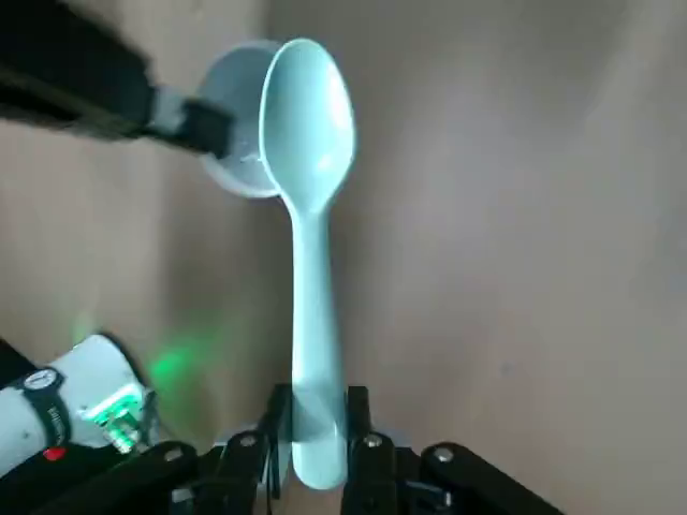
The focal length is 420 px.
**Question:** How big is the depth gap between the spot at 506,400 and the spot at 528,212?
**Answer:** approximately 6 centimeters

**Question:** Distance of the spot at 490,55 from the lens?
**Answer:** approximately 30 centimeters

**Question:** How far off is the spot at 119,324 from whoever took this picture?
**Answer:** approximately 69 centimeters

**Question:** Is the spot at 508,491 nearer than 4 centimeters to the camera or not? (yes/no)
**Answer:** no

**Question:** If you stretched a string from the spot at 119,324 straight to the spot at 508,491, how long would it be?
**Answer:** approximately 74 centimeters

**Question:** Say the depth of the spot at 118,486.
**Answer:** approximately 9 centimeters

